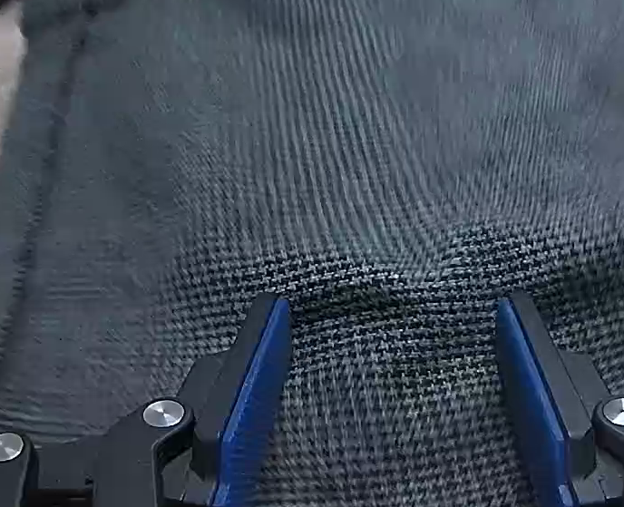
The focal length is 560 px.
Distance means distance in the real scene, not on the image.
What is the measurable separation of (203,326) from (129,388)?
0.075 feet

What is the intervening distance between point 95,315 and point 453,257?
87 millimetres

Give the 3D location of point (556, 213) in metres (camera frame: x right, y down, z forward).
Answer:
(0.055, -0.008, 0.117)

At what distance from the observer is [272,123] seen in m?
0.145

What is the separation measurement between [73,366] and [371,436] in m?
0.072

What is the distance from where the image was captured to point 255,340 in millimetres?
104

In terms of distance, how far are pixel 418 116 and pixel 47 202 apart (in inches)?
4.29

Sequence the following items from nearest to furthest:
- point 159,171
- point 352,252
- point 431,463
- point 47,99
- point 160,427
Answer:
1. point 160,427
2. point 431,463
3. point 352,252
4. point 159,171
5. point 47,99

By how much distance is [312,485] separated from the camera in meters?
0.104

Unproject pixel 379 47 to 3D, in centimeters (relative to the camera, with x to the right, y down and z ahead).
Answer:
(1.9, -5.9, 15.3)

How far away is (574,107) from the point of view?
13.1 cm

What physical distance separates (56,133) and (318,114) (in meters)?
0.086

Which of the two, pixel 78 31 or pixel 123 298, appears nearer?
pixel 123 298

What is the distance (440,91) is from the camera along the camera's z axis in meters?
0.141

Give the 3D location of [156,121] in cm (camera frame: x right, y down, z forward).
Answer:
(-4.5, -3.6, 15.2)

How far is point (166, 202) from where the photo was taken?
0.140 metres

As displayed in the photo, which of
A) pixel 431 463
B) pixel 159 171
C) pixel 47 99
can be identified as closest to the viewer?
pixel 431 463

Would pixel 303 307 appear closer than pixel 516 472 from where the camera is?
No

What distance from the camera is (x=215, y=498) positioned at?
0.071 metres

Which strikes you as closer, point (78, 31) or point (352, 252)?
point (352, 252)

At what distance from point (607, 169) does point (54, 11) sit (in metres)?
0.194

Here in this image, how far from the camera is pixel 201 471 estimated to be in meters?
0.076

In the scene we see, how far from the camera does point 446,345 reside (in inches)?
4.36
